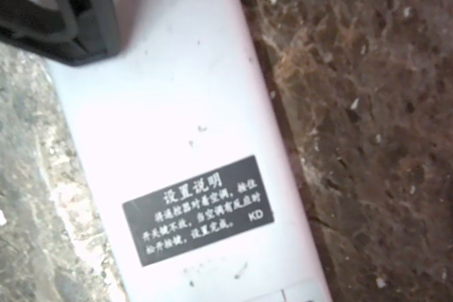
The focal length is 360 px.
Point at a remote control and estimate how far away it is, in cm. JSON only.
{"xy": [195, 131], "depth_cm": 9.3}
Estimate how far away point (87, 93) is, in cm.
9.3
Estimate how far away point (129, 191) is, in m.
0.095
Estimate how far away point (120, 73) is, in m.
0.092
